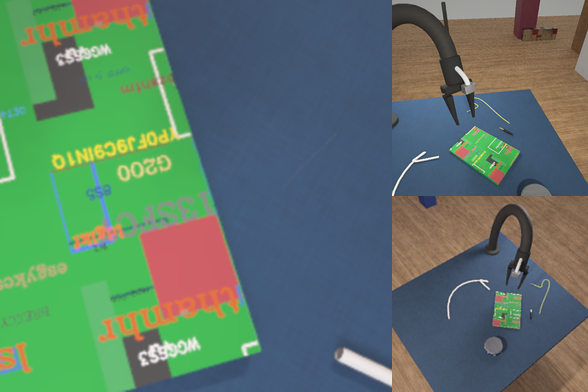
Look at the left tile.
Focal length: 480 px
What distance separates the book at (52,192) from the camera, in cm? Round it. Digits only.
21
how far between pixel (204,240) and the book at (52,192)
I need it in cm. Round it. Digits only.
7
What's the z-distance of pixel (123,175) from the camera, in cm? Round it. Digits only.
22
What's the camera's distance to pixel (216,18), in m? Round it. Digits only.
0.26
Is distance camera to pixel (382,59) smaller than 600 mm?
yep
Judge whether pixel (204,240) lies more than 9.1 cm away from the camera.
yep
